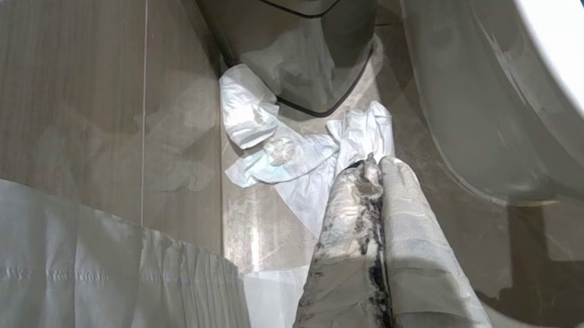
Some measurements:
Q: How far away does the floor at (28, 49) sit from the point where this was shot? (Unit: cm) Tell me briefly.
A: Depth: 29.6cm.
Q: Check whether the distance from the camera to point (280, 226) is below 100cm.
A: yes
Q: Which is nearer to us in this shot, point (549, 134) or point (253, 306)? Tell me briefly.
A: I'd say point (549, 134).
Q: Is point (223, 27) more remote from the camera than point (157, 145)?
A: yes
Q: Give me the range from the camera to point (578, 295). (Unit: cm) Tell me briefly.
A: Somewhere near 61.0cm.
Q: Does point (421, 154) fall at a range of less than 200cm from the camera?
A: yes
